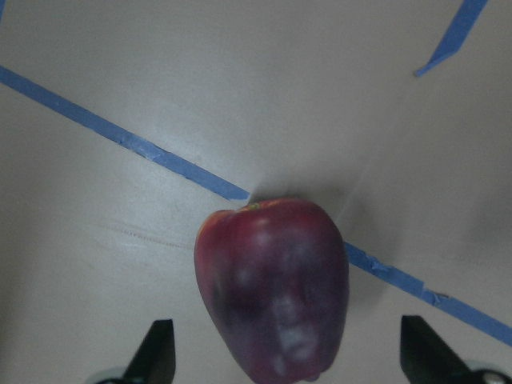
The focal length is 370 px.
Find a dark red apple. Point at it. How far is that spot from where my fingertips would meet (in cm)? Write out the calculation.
Where the fingertips would meet: pixel (285, 326), depth ≈ 16.0 cm
Dark red apple: pixel (273, 266), depth ≈ 15.7 cm
Ahead = object depth - fingertip depth = 15.7 - 16.0 = -0.3 cm
Right of the fingertips ≈ -0.5 cm
Down from the fingertips ≈ -2.7 cm
Straight-line distance = √(ahead² + right² + down²) = √((-0.3)² + (-0.5)² + (-2.7)²) = 2.8 cm
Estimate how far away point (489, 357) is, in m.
0.207
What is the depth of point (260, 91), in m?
0.198
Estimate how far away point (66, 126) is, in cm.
22.4
